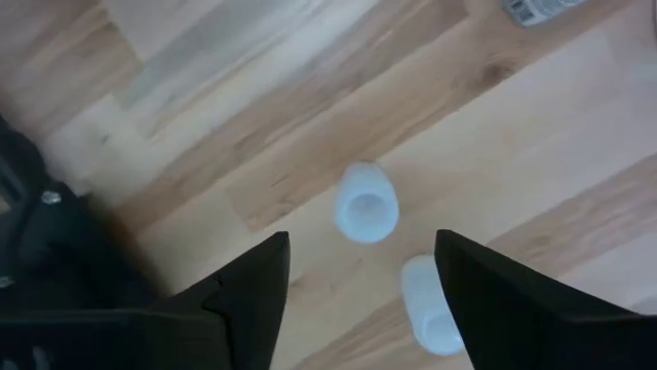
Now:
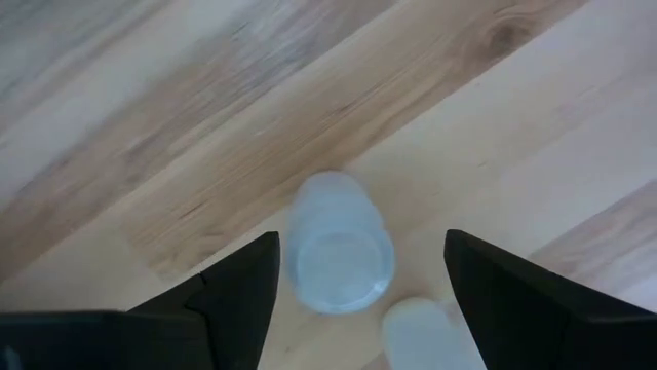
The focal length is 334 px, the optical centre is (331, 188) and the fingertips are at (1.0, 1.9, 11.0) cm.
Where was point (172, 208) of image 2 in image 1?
[262, 182]
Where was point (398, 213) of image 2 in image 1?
[411, 194]
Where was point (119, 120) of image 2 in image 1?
[234, 121]
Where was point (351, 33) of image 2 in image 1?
[386, 69]
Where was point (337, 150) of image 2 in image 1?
[373, 147]
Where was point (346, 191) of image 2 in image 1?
[374, 178]
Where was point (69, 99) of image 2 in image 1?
[204, 107]
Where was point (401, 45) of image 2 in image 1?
[420, 78]
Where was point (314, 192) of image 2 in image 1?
[352, 177]
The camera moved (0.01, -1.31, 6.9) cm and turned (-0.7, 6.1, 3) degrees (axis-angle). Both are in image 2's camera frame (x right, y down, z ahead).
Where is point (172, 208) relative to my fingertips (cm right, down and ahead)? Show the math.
Match in image 1: (262, 182)
Lens distortion: small
With the camera's turn undone = (262, 182) rotated by (0.7, -6.1, -3) degrees = (224, 182)
Parallax in x = 224 - 172 = 52 px
Pixels from centre = 224 - 331 = -107 px
Depth = (focal length * move right - pixels from centre * move ahead) / parallax = (334 * 0.01 - (-107) * 6.9) / 52 = (3.34 - (-738.3)) / 52 = 741.64 / 52 = 14.3 cm
Right of the camera = (x - centre x) * depth / focal length = (172 - 331) * 14.3 / 334 = -6.8 cm
Down from the camera = (y - centre y) * depth / focal length = (208 - 188) * 14.3 / 334 = 0.9 cm
Offset = (right, down, depth) - fingertips = (-6.8, 0.9, 14.3) - (1.0, 1.9, 11.0) = (-7.8, -1.0, 3.3) cm
Between the fingers? no
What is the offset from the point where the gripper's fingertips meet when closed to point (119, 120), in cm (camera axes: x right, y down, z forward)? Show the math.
Match in image 1: (234, 121)
Lens distortion: small
With the camera's turn undone = (234, 121) rotated by (0.7, -6.1, -3) degrees = (190, 120)
Parallax in x = 190 - 119 = 71 px
Pixels from centre = 190 - 331 = -141 px
Depth = (focal length * move right - pixels from centre * move ahead) / parallax = (334 * 0.01 - (-141) * 6.9) / 71 = (3.34 - (-972.9)) / 71 = 976.24 / 71 = 13.7 cm
Right of the camera = (x - centre x) * depth / focal length = (119 - 331) * 13.7 / 334 = -8.7 cm
Down from the camera = (y - centre y) * depth / focal length = (120 - 188) * 13.7 / 334 = -2.8 cm
Offset = (right, down, depth) - fingertips = (-8.7, -2.8, 13.7) - (1.0, 1.9, 11.0) = (-9.7, -4.7, 2.7) cm
Between the fingers? no
